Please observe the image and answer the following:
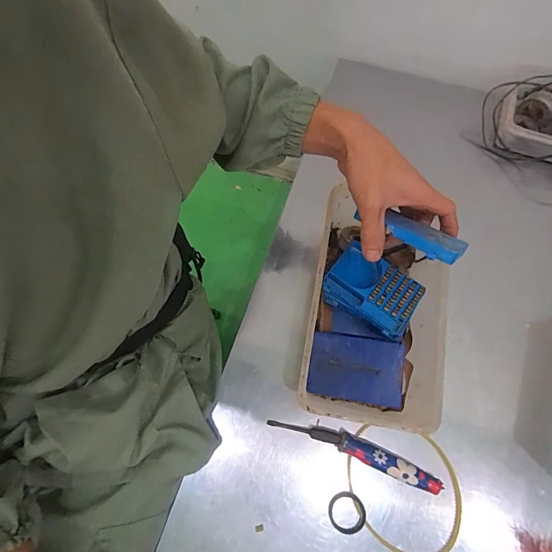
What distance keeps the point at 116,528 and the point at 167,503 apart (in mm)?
56

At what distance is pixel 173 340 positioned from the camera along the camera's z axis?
43.5 centimetres

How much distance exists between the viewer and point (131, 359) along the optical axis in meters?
0.42

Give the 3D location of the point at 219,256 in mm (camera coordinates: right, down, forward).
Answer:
(-163, -56, 1038)

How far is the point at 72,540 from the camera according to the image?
385 millimetres

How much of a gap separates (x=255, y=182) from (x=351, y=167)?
0.79m

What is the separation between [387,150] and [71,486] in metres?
0.49

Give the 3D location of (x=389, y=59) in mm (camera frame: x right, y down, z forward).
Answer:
(200, -383, 642)

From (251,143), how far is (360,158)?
10.6 cm

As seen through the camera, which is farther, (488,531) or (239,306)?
(239,306)

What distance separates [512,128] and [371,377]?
424mm

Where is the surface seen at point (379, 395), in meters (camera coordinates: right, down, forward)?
(0.116, 0.134, 0.406)

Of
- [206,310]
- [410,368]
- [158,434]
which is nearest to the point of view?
[158,434]

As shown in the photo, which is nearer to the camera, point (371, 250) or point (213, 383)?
point (371, 250)

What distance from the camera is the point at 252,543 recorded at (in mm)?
419

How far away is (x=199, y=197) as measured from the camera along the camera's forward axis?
1093mm

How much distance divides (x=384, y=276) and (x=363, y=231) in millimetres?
101

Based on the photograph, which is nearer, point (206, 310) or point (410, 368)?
point (410, 368)

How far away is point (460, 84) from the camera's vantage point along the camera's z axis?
630mm

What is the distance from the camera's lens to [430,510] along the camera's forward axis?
42.5cm

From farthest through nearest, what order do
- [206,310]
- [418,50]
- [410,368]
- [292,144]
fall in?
1. [418,50]
2. [206,310]
3. [410,368]
4. [292,144]

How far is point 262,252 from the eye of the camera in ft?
3.37

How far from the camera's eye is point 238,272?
1.01m
